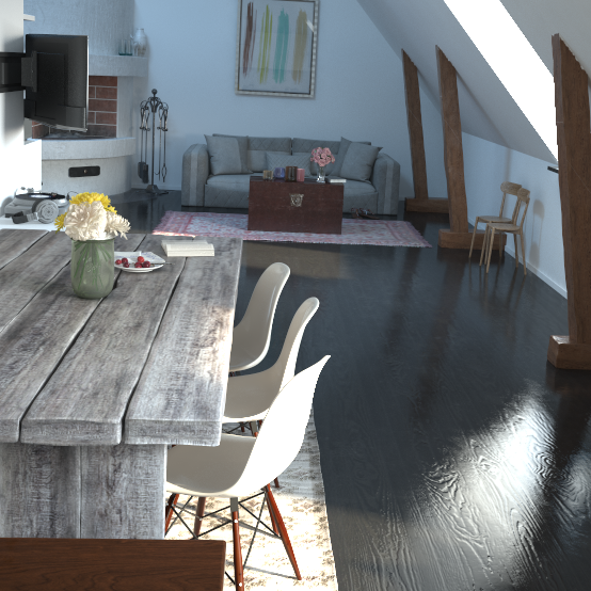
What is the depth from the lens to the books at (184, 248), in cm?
417.8
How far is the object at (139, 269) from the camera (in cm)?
376.7
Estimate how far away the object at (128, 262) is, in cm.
375.3
